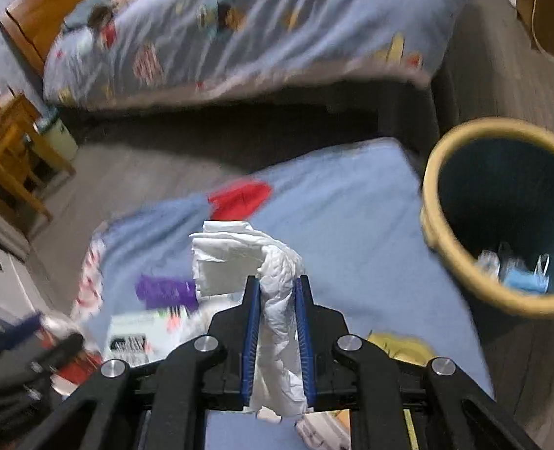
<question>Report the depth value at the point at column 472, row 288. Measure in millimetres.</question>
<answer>approx. 229 millimetres</answer>
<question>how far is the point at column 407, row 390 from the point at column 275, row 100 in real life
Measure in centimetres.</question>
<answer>approx. 69.4 centimetres</answer>
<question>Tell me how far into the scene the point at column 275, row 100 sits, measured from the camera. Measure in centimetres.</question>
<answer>approx. 67.1 centimetres</answer>
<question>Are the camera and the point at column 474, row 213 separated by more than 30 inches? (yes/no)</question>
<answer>no</answer>
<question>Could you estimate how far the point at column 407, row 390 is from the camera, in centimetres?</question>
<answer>approx. 6.4 centimetres</answer>
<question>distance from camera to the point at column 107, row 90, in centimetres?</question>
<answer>approx. 97.1 centimetres</answer>
